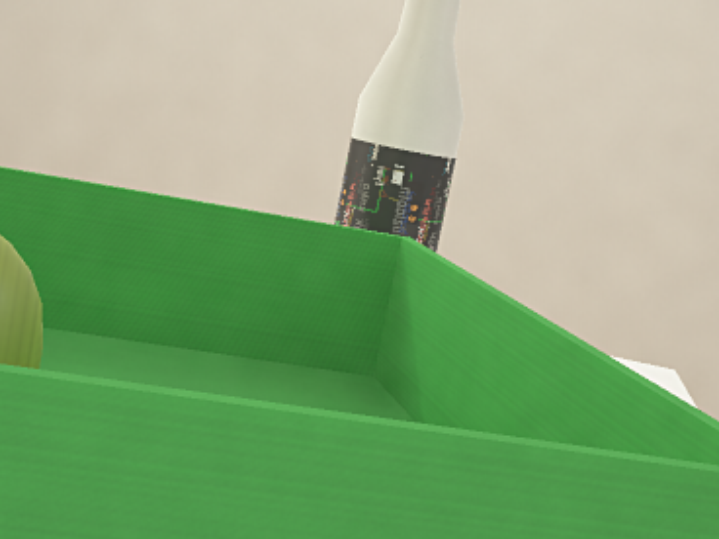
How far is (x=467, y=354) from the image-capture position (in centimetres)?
58.9

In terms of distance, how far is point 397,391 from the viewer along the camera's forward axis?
2.228ft

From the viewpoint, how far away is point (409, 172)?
782mm

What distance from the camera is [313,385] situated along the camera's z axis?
0.676m

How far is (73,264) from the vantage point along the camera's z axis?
68.4 cm

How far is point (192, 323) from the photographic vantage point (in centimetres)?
70.1

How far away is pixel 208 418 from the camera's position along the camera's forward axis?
30.3 cm

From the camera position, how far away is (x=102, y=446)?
30.0 centimetres
